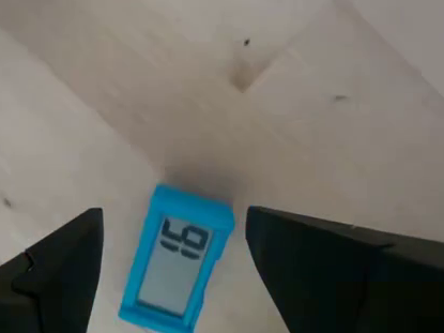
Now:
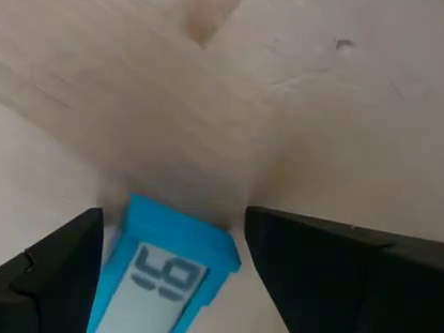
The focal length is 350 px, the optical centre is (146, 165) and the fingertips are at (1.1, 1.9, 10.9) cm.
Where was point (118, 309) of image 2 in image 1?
[154, 269]
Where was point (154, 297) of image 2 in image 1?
[179, 257]
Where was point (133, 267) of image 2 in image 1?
[161, 235]
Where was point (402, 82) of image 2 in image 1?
[381, 127]
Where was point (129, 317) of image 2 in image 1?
[164, 274]
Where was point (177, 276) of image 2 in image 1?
[192, 239]
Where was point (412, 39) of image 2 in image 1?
[389, 99]
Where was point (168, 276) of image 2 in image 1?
[186, 240]
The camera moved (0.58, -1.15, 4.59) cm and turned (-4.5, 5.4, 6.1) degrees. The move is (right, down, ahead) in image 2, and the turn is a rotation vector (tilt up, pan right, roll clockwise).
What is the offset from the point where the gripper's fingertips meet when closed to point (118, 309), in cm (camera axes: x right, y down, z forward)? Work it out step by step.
In image 1: (154, 269)
Lens distortion: small
Without the rotation = (154, 269) rotated by (4.5, -5.4, -6.1) degrees = (131, 240)
Parallax in y = 240 - 309 = -69 px
Pixels from centre = 240 - 165 = 75 px
Depth = (focal length × move down - pixels from centre × move ahead) / parallax = (350 × (-1.15) - 75 × 4.59) / (-69) = (-402.5 - 344.25) / (-69) = -746.75 / (-69) = 10.8 cm
Right of the camera = (x - centre x) × depth / focal length = (118 - 146) × 10.8 / 350 = -0.9 cm
Down from the camera = (y - centre y) × depth / focal length = (309 - 165) × 10.8 / 350 = 4.4 cm
From the fingertips = (right, down, depth) - fingertips = (-0.9, 4.4, 10.8) - (1.1, 1.9, 10.9) = (-2.0, 2.5, -0.1) cm
Would the fingertips close on that exact spot? no
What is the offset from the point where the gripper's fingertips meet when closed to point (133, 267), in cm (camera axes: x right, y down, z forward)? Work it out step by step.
In image 1: (161, 235)
Lens distortion: small
Without the rotation = (161, 235) rotated by (4.5, -5.4, -6.1) degrees = (134, 207)
Parallax in y = 207 - 267 = -60 px
Pixels from centre = 207 - 165 = 42 px
Depth = (focal length × move down - pixels from centre × move ahead) / parallax = (350 × (-1.15) - 42 × 4.59) / (-60) = (-402.5 - 192.78) / (-60) = -595.28 / (-60) = 9.9 cm
Right of the camera = (x - centre x) × depth / focal length = (133 - 146) × 9.9 / 350 = -0.4 cm
Down from the camera = (y - centre y) × depth / focal length = (267 - 165) × 9.9 / 350 = 2.9 cm
From the fingertips = (right, down, depth) - fingertips = (-0.4, 2.9, 9.9) - (1.1, 1.9, 10.9) = (-1.5, 1.0, -1.0) cm
Would the fingertips close on that exact spot? yes
